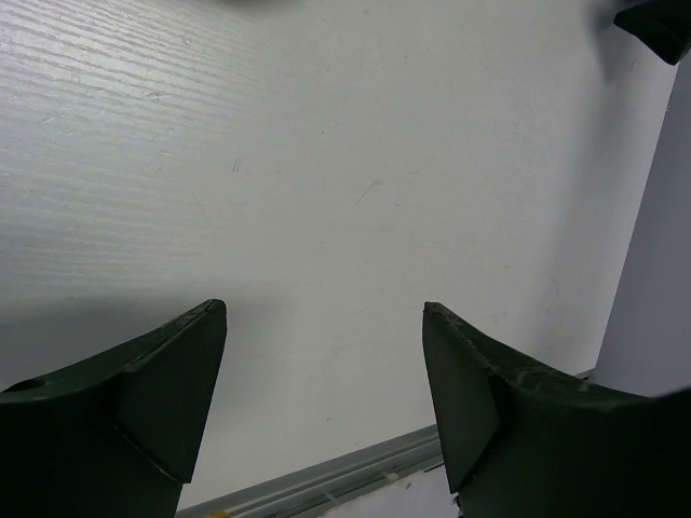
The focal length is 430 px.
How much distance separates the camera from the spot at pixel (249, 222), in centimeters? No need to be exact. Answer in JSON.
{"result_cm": 23}
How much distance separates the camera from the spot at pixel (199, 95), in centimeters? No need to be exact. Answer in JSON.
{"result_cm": 20}
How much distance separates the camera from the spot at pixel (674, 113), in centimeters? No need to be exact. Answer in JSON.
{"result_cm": 63}
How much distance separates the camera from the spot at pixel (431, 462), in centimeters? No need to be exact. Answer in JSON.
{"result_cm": 41}
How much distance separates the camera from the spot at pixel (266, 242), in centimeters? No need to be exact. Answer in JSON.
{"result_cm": 24}
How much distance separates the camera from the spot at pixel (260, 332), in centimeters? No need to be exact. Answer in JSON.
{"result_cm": 25}
